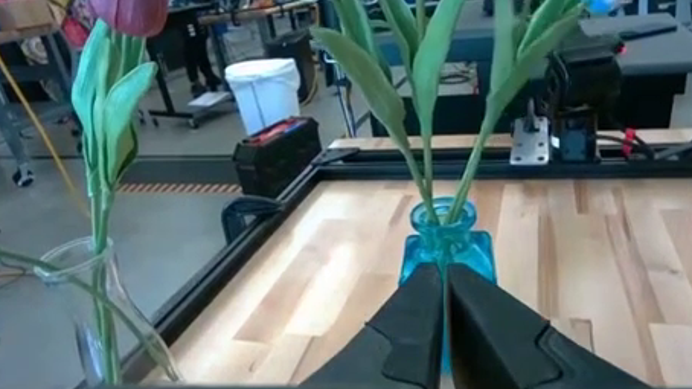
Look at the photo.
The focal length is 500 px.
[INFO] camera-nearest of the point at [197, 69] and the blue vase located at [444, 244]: blue vase located at [444, 244]
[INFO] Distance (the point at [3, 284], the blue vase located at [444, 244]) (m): 2.66
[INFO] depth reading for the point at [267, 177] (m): 2.41
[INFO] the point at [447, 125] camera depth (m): 1.20
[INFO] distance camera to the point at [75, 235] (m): 2.77
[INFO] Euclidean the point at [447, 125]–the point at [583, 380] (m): 1.18
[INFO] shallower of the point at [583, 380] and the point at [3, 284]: point at [583, 380]
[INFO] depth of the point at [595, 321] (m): 0.38
